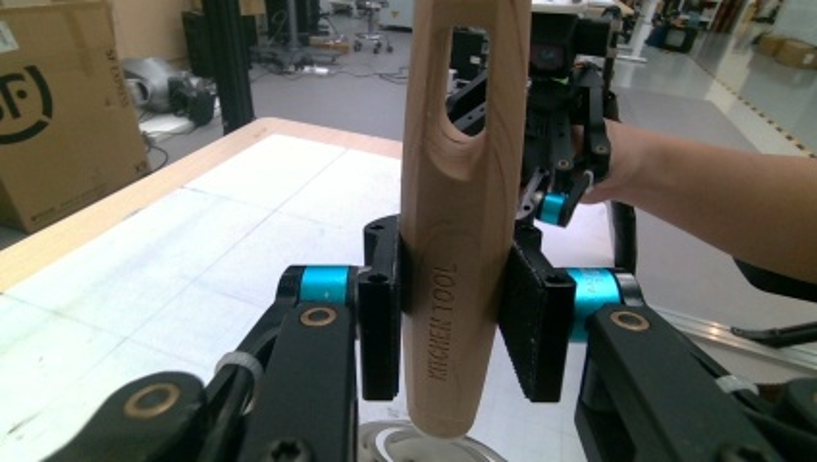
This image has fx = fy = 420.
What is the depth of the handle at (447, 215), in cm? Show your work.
Actual size ~ 2.4 cm
Opposite edges: (401, 212), (512, 220)
Size in pixels = sqrt((512 - 401)**2 + (220 - 212)**2) = 111 px
Distance = focal length * actual size / size in pixels = 420 * 2.4 / 111 = 9.1 cm
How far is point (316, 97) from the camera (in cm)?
277.9
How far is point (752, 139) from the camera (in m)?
2.613
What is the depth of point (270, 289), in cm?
37.3
